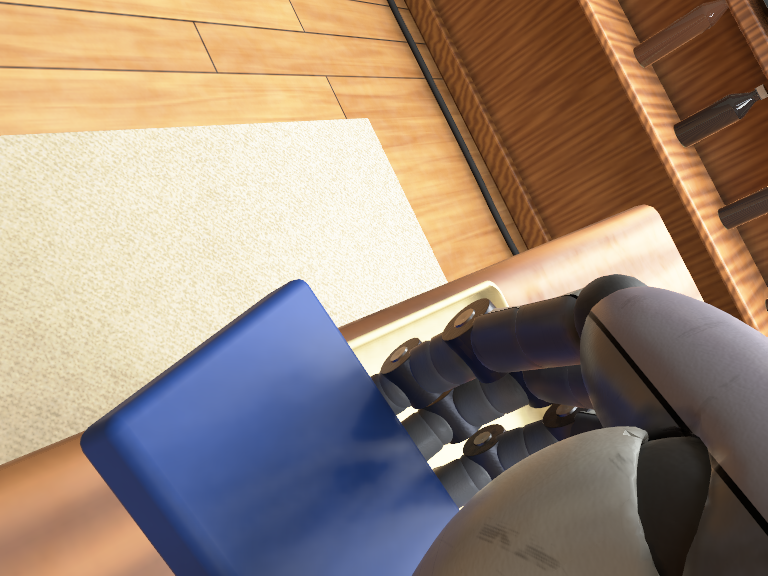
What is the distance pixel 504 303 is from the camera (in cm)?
41.7

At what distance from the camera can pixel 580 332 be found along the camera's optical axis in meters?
0.12

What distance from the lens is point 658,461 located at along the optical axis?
77mm

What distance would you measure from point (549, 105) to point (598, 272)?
1.71 metres

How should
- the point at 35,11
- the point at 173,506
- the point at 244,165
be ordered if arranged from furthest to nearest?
the point at 244,165 → the point at 35,11 → the point at 173,506

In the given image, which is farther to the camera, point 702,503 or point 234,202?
point 234,202

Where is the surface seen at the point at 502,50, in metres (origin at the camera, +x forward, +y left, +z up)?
(2.217, -0.366, 0.733)

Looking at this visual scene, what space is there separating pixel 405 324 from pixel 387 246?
1419mm

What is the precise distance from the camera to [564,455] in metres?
0.08

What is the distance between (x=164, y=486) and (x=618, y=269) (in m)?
0.54

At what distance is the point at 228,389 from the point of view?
0.14 meters

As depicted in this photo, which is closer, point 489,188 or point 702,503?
point 702,503

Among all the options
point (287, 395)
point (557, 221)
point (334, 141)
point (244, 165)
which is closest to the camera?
point (287, 395)

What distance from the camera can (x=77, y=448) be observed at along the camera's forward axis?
0.781 ft

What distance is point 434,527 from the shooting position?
0.531 feet

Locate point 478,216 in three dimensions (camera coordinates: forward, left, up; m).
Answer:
(2.149, -0.283, 0.214)

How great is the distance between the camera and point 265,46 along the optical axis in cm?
174.0

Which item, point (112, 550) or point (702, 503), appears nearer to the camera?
point (702, 503)

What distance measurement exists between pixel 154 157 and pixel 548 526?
1382 mm

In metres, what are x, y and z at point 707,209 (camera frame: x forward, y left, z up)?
(1.790, -0.806, 0.196)

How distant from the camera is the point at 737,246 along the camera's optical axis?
1855 millimetres

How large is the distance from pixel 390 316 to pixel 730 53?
1837 mm

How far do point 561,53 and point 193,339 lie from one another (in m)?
1.44
